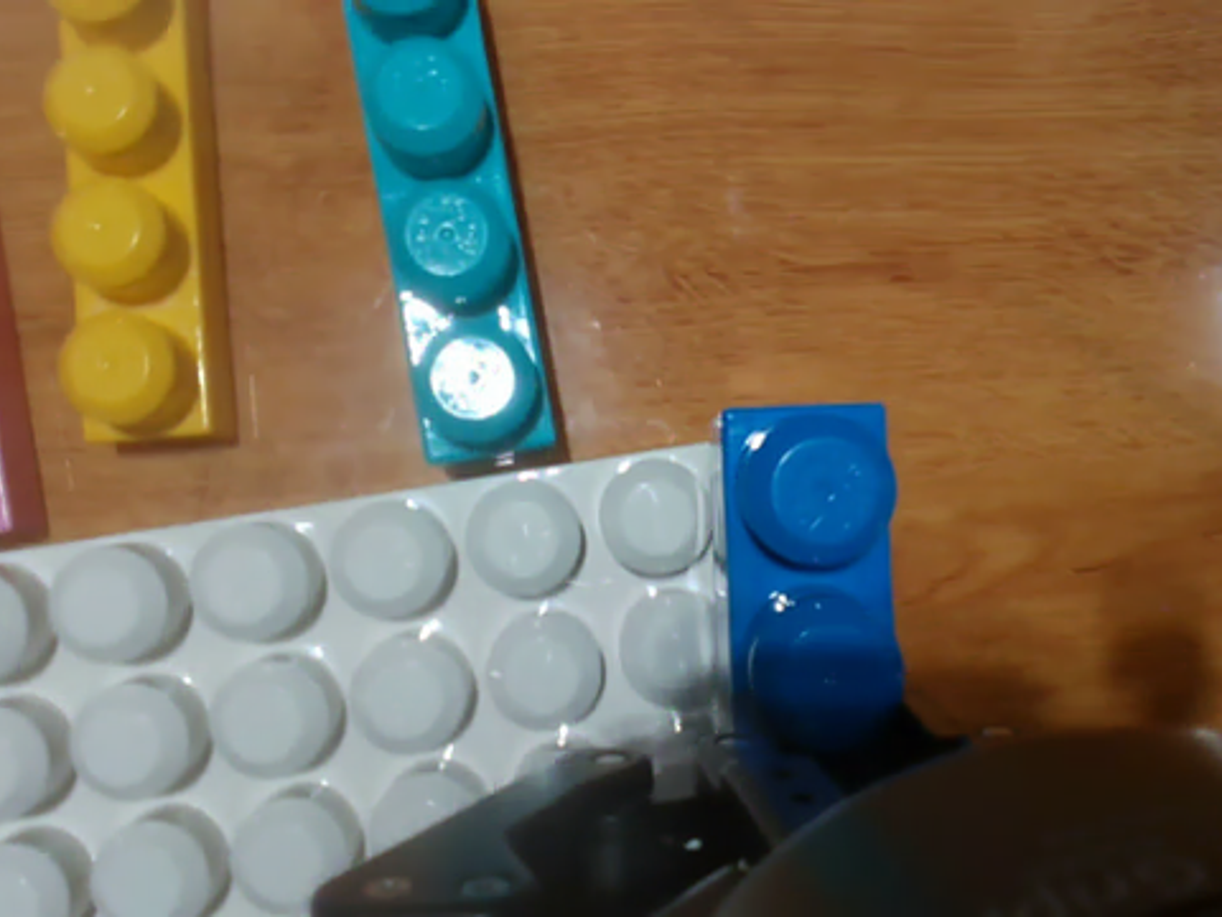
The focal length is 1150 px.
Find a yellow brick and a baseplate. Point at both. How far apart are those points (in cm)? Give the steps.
Yellow brick: pixel (126, 90), depth: about 27.0 cm
Baseplate: pixel (635, 495), depth: about 26.9 cm
Gap in the image plane: about 15.2 cm
Depth gap = 27.0 - 26.9 = 0.1 cm
Distance = sqrt(gap in the image plane^2 + depth gap^2) = sqrt(15.2^2 + 0.1^2) = 15.2 cm
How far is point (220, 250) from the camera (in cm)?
30.2
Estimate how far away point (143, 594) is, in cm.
26.6
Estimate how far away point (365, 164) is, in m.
0.309
